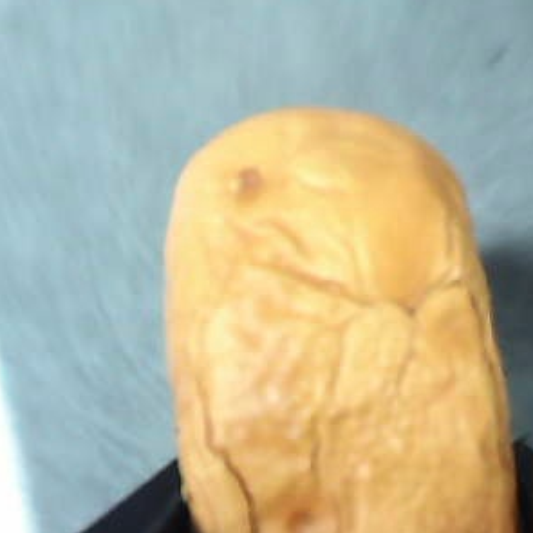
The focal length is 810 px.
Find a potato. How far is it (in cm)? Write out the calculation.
Position in the image: (336, 380)
Edges: (178, 431), (505, 395)
Span in pixels = √((505 − 178)² + (431 − 395)²) = 329 px
Physical span ≈ 4.3 cm
Distance from the camera = focal length × physical span / span in pixels = 810 × 4.3 / 329 = 10.6 cm
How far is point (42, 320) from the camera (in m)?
0.206
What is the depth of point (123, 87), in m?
0.217
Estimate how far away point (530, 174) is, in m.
0.198
